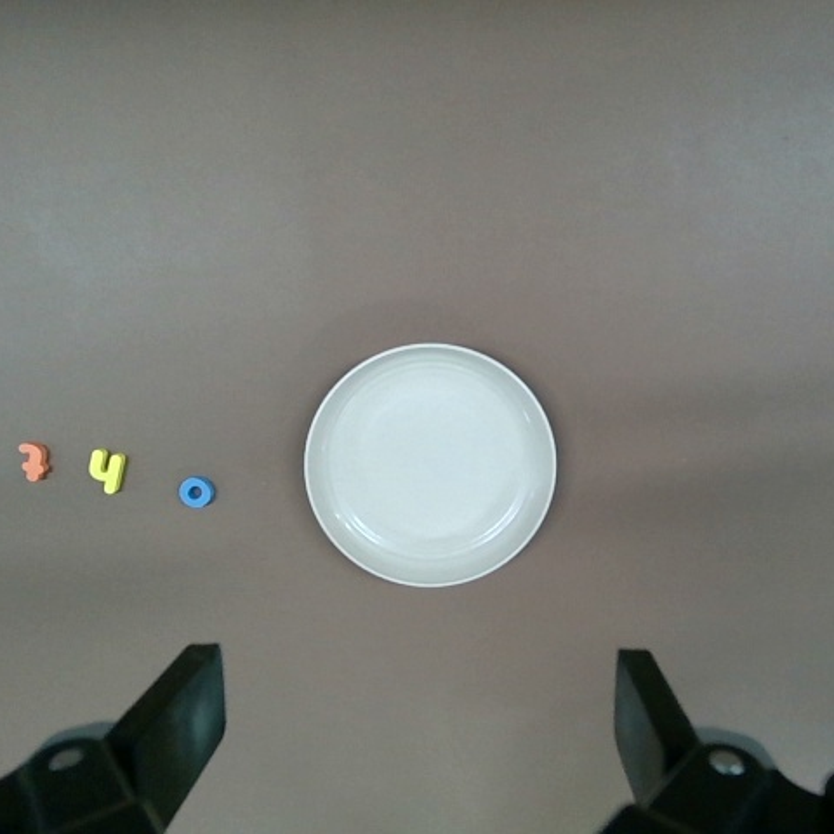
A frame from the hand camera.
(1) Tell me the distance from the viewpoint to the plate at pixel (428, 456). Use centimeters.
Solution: 55
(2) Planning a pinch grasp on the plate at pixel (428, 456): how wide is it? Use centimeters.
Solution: 20
